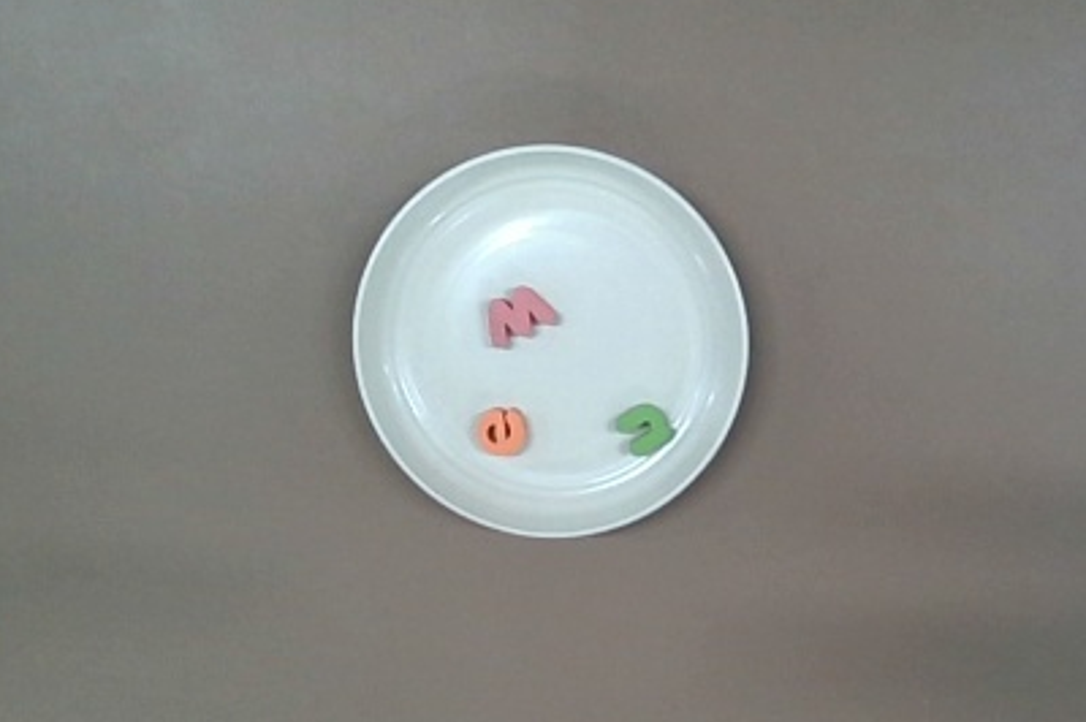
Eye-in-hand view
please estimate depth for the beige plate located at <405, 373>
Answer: Around 21.5 in
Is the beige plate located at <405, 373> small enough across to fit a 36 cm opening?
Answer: Yes
